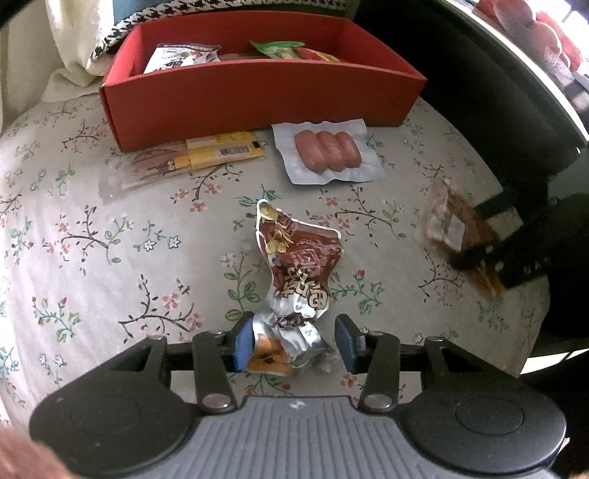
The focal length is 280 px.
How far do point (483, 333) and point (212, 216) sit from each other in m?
0.24

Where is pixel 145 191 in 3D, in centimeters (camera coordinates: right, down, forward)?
(-11.1, -4.7, 17.7)

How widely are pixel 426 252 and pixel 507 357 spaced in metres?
0.14

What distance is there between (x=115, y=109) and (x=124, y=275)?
0.12m

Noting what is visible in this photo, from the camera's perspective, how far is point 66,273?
143 millimetres

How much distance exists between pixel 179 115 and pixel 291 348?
178 mm

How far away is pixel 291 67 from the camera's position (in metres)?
0.17

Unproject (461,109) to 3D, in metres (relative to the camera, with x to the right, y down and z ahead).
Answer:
(0.210, -0.184, 0.266)

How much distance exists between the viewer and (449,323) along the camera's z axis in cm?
18.7

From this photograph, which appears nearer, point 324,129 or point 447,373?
point 447,373

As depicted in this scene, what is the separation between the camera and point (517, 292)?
216mm

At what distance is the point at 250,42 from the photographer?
0.873 feet

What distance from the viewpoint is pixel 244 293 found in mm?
167

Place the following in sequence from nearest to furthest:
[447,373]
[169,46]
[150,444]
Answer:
[150,444]
[447,373]
[169,46]

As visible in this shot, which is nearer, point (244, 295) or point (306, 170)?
point (244, 295)

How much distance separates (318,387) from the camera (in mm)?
155

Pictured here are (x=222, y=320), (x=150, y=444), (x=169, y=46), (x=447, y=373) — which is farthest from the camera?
(x=169, y=46)

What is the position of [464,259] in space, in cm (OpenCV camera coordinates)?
(13.0, 0.4, 18.4)

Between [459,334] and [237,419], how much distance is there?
0.20 metres

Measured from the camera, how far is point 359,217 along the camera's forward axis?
204 millimetres

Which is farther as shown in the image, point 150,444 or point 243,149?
point 243,149

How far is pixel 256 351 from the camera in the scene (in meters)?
0.14

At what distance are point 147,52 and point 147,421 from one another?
0.36 metres
